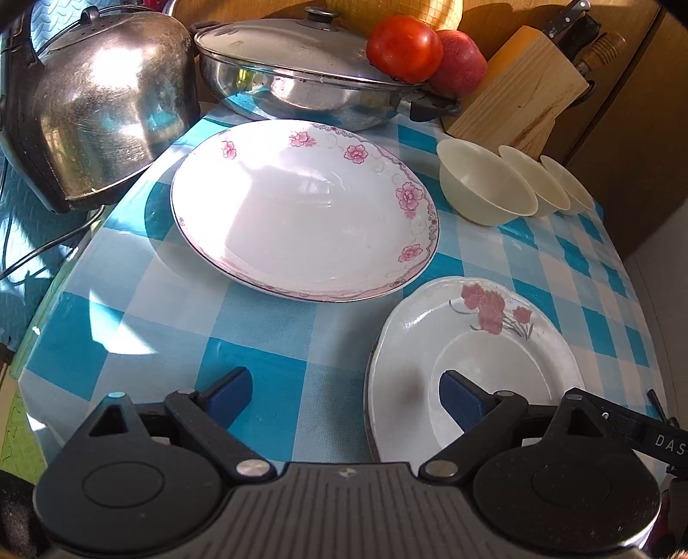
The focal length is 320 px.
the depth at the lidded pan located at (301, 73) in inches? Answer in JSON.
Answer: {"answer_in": 8.3}
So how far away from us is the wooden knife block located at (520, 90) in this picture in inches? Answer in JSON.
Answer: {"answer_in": 12.6}
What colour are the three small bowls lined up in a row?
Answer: Cream or off-white
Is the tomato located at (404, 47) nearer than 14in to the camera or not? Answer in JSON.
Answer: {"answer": true}
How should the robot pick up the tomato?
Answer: Grip it gently around its sides so that it isn't squashed or bruised.
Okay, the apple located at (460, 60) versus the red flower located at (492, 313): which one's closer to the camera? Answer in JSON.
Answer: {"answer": "red flower"}
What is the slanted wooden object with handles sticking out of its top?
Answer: It is a knife block.
